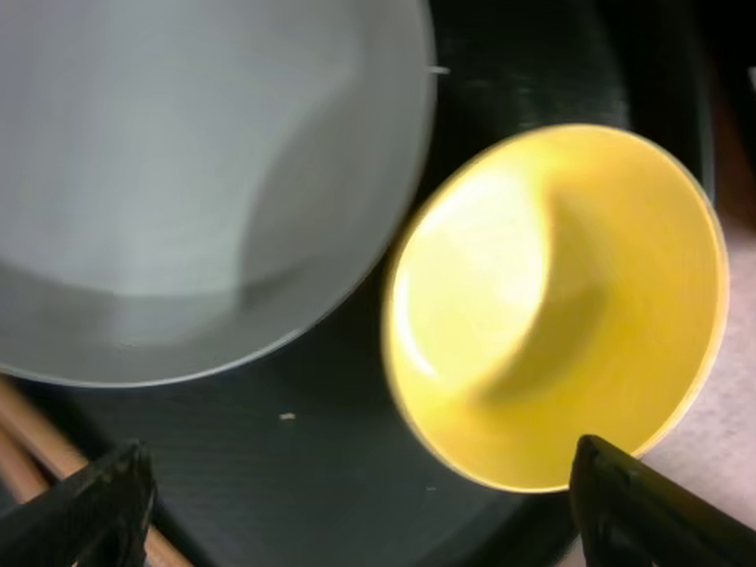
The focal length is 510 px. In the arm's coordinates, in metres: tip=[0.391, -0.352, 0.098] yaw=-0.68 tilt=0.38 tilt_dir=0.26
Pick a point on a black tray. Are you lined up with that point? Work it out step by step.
Black tray: pixel (307, 490)
Spot straight below the gripper: (303, 336)
Gap right in the picture ≈ 0.002 m
Gap up in the picture ≈ -0.063 m
Picture right, in the arm's axes = (cos(yaw), sin(yaw)) = (cos(-0.68), sin(-0.68)) = (0.778, -0.629)
Picture up, in the arm's axes = (-sin(yaw), cos(yaw)) = (0.629, 0.778)
Move = gap right × picture right + gap up × picture up = 0.002 × (0.778, -0.629) + (-0.063) × (0.629, 0.778) = (-0.038, -0.050) m
Goal = tip + move = (0.391, -0.352) + (-0.038, -0.050) = (0.353, -0.402) m
Distance to move = √((-0.038)² + (-0.050)²) = 0.063 m
Lined up (within 0.02 m)? 0.063 ≥ 0.02, so no
